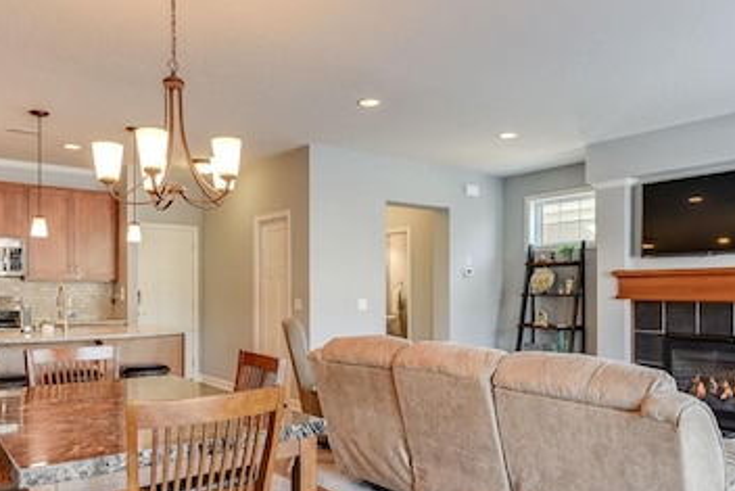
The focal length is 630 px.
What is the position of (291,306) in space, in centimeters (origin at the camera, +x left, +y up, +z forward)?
(77, -62, 631)

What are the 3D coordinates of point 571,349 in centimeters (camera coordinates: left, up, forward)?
(-226, -117, 700)

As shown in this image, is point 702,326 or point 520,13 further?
point 702,326

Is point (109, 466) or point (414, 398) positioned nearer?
point (109, 466)

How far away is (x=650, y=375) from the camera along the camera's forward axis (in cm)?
224

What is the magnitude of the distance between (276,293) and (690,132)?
163 inches

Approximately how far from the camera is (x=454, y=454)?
2941mm

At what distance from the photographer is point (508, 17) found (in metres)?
3.43

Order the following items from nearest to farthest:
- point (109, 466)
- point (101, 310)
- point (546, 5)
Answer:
point (109, 466) → point (546, 5) → point (101, 310)

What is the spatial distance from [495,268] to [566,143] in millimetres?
2047

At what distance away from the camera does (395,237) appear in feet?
28.0

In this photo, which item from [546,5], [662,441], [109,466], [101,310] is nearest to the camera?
[109,466]

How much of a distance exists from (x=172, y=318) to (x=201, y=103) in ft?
12.7

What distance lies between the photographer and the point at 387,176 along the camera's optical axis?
6760mm

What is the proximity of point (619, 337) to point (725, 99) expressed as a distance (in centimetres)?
221

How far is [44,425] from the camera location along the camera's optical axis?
6.85 feet

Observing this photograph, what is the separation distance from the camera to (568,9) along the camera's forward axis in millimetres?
3341

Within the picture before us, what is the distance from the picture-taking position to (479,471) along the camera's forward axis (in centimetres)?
284

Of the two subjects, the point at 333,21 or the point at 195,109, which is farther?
the point at 195,109

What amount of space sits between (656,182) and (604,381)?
415 centimetres

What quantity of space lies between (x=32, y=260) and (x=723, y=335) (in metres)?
6.82

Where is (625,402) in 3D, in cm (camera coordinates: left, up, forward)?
(-91, -56, 222)

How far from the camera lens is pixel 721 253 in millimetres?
5392
